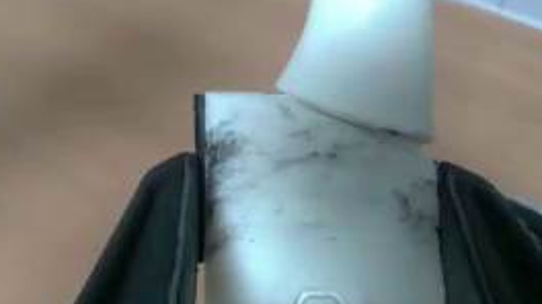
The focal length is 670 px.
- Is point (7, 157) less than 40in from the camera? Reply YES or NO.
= YES.
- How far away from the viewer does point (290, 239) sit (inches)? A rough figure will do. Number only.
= 5
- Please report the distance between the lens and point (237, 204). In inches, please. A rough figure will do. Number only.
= 5
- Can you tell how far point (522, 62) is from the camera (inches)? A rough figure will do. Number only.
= 28
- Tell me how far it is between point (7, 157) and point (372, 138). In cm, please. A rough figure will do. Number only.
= 62
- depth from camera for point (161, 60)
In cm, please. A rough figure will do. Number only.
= 76
